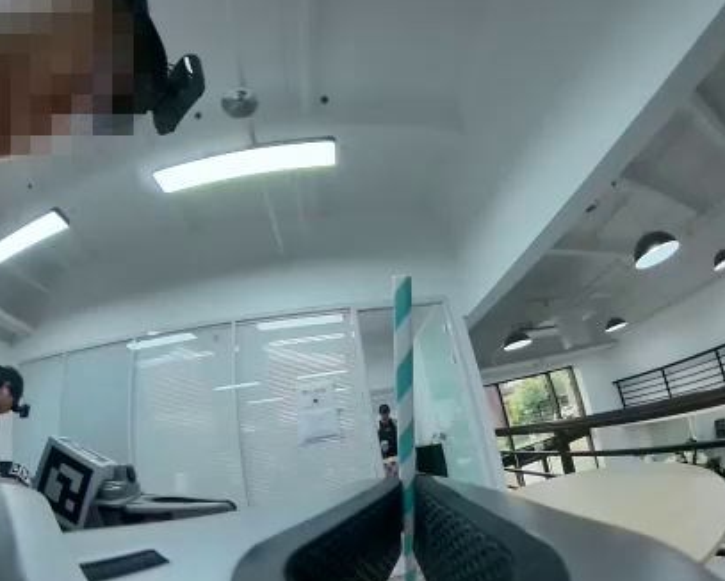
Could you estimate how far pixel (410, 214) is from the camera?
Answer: Approx. 118.9 inches.
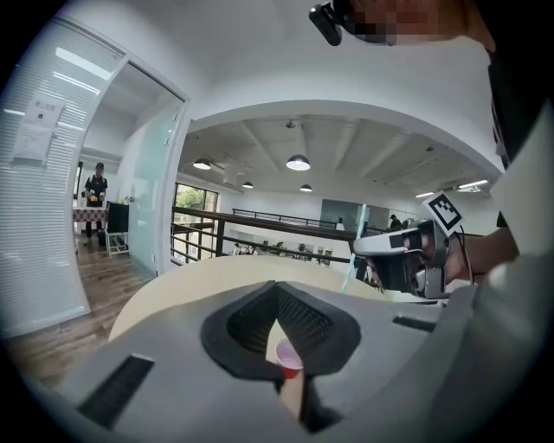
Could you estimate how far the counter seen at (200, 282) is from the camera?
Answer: Approx. 17.7 inches.
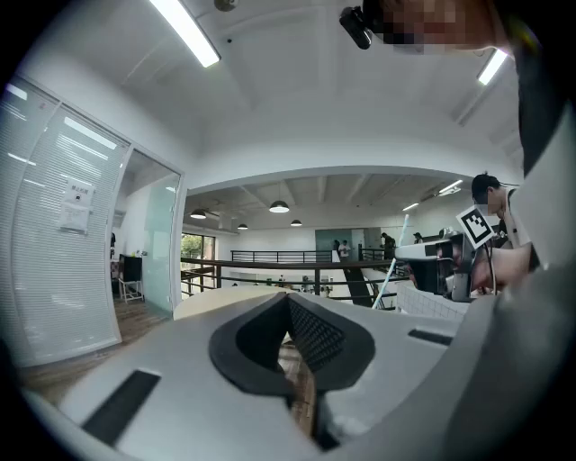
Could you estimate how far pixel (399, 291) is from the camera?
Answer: Approx. 43.1 inches.
